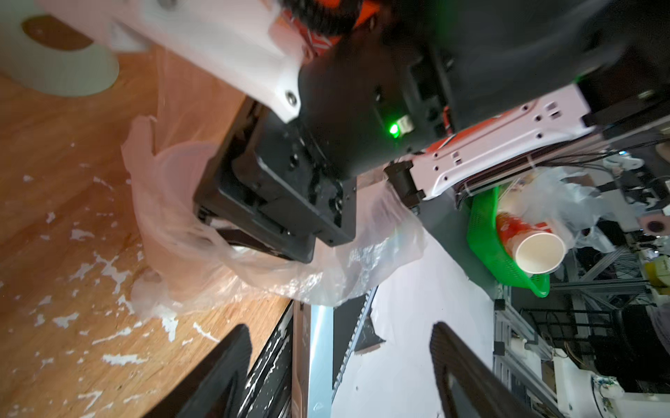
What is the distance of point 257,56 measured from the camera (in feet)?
0.297

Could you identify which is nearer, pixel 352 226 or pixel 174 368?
pixel 352 226

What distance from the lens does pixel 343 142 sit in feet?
0.338

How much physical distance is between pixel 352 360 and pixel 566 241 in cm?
54.4

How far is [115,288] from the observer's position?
254 millimetres

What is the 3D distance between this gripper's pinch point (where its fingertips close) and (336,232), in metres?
0.041

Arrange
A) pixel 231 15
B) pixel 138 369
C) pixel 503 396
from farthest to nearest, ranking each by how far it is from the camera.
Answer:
pixel 138 369 > pixel 231 15 > pixel 503 396

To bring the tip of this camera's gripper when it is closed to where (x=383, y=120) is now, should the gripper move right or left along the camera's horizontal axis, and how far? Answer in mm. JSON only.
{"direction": "right", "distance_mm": 18}

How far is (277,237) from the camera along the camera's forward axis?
108 millimetres

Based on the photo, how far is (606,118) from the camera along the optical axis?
0.230 meters

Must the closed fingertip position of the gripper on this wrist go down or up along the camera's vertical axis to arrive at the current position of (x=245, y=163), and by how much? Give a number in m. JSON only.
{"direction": "up", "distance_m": 0.063}

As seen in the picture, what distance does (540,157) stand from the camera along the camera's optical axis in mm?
562

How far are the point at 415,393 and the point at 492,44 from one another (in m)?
0.510

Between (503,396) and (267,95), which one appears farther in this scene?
(267,95)

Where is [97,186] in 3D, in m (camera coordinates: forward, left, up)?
(0.273, 0.281, 0.017)

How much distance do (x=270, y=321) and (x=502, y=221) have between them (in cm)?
56.2

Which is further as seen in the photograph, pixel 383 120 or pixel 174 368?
pixel 174 368

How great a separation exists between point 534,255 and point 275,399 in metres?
0.539

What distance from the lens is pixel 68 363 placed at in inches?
8.73

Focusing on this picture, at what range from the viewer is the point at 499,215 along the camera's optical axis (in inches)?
23.64

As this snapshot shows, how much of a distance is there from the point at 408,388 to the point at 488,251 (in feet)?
1.250

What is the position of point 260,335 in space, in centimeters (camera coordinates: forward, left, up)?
(31.6, 10.6, -16.8)

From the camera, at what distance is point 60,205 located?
9.89 inches

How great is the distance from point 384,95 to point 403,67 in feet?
0.035

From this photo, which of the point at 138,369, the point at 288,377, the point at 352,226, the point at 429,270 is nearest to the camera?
the point at 352,226

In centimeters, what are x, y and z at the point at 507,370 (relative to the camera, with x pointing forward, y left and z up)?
(58.1, -41.8, -39.1)

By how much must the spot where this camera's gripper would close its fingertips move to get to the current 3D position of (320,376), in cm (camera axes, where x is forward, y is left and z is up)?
(21.4, 2.5, -16.5)
